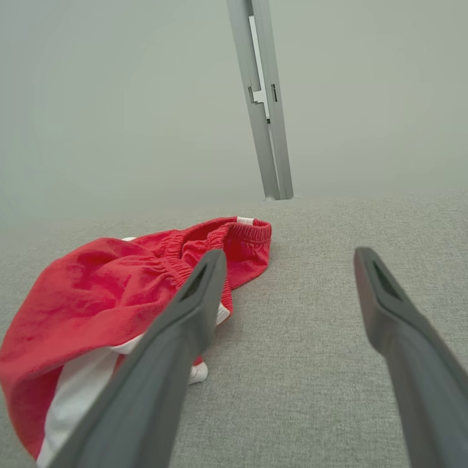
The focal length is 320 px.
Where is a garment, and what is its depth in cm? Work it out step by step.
Position in the image: (105, 288)
Endpoints: (6, 399), (229, 217)
Size in the image = √((229 - 6)² + (399 - 217)²) = 288 px
Real size ≈ 21.1 cm
Depth = focal length · real size / size in the image = 320 · 21.1 / 288 = 23.4 cm
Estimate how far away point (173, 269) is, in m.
0.242
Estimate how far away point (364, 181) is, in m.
0.757
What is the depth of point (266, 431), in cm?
19.1
